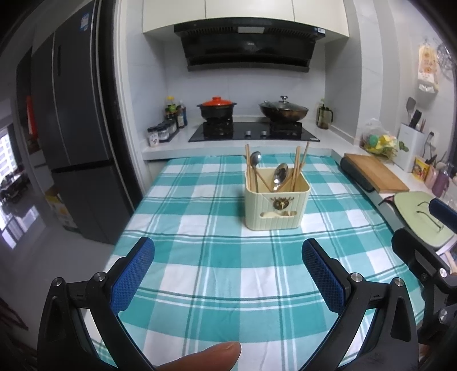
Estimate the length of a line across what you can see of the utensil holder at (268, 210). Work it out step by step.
True span ≈ 15.8 cm
Edge pixels: (244, 201), (307, 201)
Span in the image = 307 - 244 = 63 px
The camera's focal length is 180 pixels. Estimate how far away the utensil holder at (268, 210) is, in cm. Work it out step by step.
Depth = focal length × true span / span in the image = 180 × 15.8 / 63 = 45.1 cm
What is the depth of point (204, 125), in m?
1.033
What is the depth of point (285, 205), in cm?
41.1
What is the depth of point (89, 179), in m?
0.904
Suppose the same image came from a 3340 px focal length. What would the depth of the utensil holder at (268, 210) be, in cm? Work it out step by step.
Depth = focal length × true span / span in the image = 3340 × 15.8 / 63 = 837.7 cm
